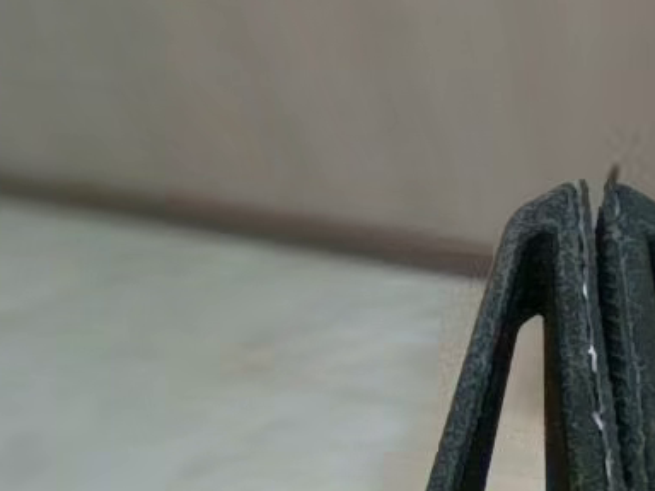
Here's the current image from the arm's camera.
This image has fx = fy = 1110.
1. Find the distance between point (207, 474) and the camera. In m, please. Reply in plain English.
The camera is 0.980 metres from point (207, 474).
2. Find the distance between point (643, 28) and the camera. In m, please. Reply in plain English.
The camera is 0.721 metres from point (643, 28).
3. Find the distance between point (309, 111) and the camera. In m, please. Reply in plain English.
The camera is 0.953 metres from point (309, 111).
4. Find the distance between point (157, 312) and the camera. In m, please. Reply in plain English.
The camera is 1.108 metres from point (157, 312).
